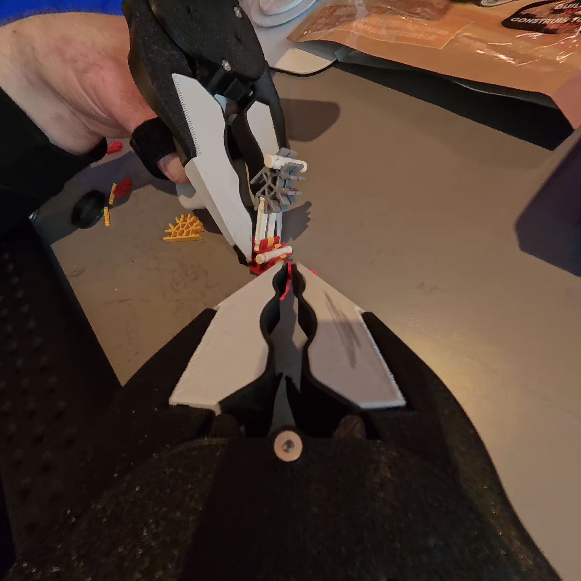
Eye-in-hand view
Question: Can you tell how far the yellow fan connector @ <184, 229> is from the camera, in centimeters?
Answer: 20.9cm

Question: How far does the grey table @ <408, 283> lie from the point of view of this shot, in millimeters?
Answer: 146mm

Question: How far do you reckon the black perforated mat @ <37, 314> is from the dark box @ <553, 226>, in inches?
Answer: 14.6in

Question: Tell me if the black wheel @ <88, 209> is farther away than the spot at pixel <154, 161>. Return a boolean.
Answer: true

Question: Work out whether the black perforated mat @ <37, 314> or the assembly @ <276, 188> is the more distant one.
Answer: the black perforated mat

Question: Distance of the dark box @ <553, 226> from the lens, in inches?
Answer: 5.2in

